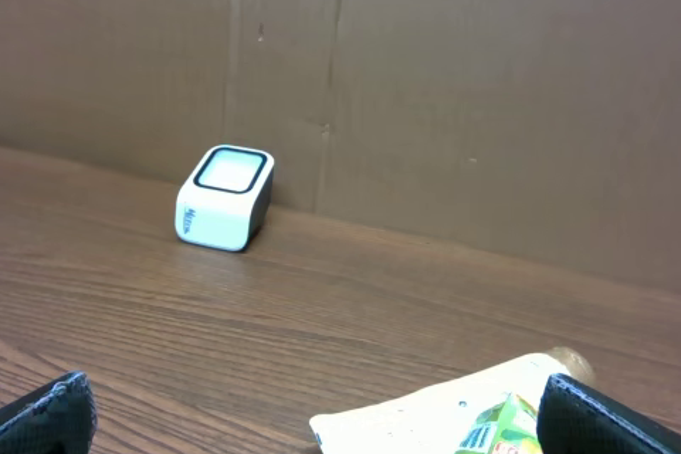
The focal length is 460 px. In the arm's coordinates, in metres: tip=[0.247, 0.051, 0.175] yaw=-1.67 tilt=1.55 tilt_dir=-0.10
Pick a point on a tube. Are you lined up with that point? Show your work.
Tube: at (483, 453)
Spot straight below the gripper: below the image
Error right in the image ≈ 0.103 m
Error up in the image ≈ 0.096 m
Image right, in the arm's axes = (cos(yaw), sin(yaw)) = (cos(-1.67), sin(-1.67)) = (-0.099, -0.995)
Image up, in the arm's axes = (-sin(yaw), cos(yaw)) = (0.995, -0.099)
Move = error right × image right + error up × image up = 0.103 × (-0.099, -0.995) + 0.096 × (0.995, -0.099) = (0.085, -0.112) m
Target = tip + move = (0.247, 0.051) + (0.085, -0.112) = (0.332, -0.061) m
Distance to move = √(0.085² + (-0.112)²) = 0.141 m
Lined up (within 0.02 m)? 0.141 ≥ 0.02, so no
